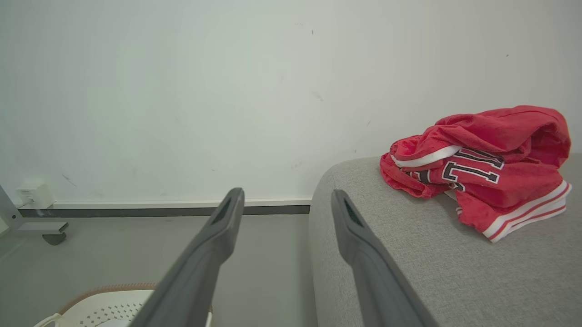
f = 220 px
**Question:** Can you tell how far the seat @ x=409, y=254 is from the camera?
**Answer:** roughly 10.0 in

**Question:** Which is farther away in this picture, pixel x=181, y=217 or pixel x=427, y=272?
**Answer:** pixel x=181, y=217

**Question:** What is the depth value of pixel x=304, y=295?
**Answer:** roughly 23.0 in

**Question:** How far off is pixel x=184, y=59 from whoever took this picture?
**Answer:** roughly 23.3 in

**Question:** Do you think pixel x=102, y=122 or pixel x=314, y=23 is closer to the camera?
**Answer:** pixel x=314, y=23

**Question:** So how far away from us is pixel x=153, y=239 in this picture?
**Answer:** roughly 30.3 in

